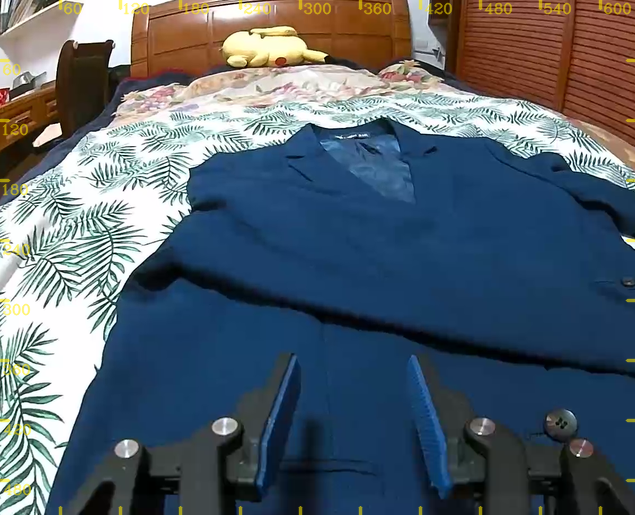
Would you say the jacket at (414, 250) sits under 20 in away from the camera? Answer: Yes
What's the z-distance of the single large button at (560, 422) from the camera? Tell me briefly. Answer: Estimated at 4.6 in.
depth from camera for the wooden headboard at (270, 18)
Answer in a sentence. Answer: It's 54.4 in away.
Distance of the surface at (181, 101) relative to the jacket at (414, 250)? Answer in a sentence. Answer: My estimate is 47.6 in.
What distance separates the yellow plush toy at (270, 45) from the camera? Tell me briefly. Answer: Approximately 51.0 in.
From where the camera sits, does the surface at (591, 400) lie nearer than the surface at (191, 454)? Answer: No
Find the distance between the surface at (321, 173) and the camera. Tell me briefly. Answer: 15.1 in.
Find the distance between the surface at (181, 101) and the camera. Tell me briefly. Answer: 44.1 in or so.
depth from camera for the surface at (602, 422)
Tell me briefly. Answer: 4.3 in, roughly.
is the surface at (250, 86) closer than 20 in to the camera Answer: No
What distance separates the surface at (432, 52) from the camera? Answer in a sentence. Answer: The surface at (432, 52) sits about 65.6 in away.
